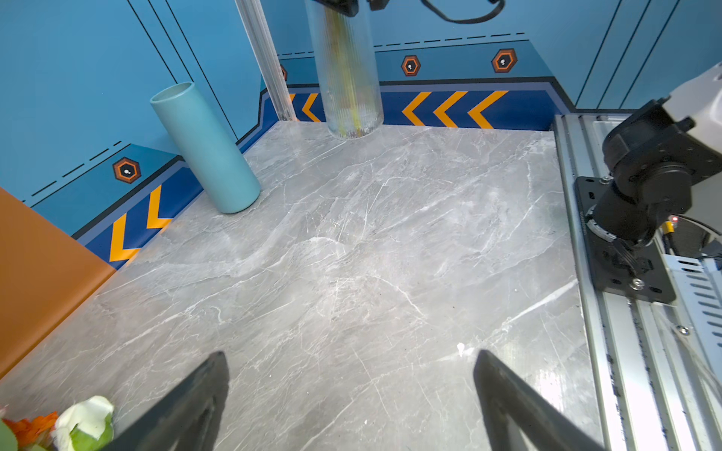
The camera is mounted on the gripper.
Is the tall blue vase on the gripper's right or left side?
left
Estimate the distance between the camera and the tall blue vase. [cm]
43.2cm
